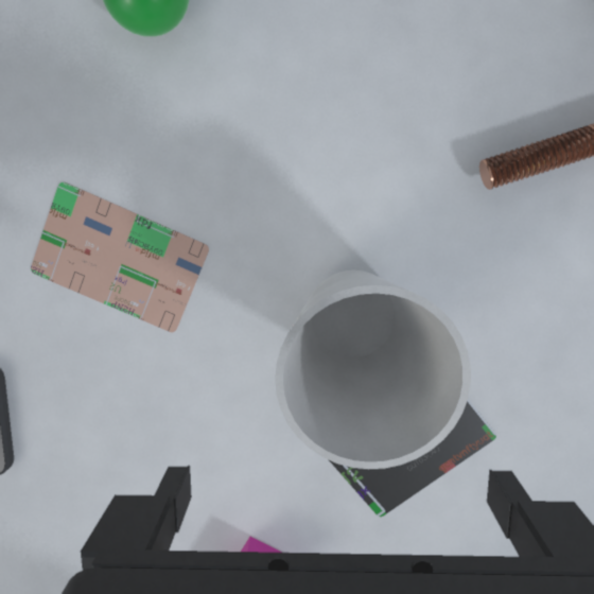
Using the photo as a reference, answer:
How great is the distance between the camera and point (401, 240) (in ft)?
0.929

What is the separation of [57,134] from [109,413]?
0.157 metres

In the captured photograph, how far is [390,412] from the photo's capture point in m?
0.236

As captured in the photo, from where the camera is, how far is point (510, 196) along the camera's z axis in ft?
0.909

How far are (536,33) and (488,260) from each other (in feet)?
0.371

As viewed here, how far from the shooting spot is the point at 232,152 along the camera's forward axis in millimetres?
275

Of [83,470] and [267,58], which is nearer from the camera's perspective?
[267,58]

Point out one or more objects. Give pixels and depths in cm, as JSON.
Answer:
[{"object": "card", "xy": [118, 257], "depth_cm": 28.8}, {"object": "bolt", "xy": [538, 157], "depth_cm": 25.3}]

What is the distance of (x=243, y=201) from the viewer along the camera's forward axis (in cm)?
28.1

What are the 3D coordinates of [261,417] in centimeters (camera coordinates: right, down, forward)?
(-2.1, 7.0, 30.8)

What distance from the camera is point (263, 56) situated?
0.869 ft

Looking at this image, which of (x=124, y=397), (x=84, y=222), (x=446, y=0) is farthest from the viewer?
(x=124, y=397)

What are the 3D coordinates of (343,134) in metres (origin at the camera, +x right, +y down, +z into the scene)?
(0.024, -0.083, 0.272)

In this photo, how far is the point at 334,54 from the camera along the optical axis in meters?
0.264

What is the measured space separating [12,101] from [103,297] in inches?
4.33

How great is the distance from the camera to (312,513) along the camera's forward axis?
0.321 m

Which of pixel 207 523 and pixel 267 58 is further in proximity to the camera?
pixel 207 523

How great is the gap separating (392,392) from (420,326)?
0.112ft
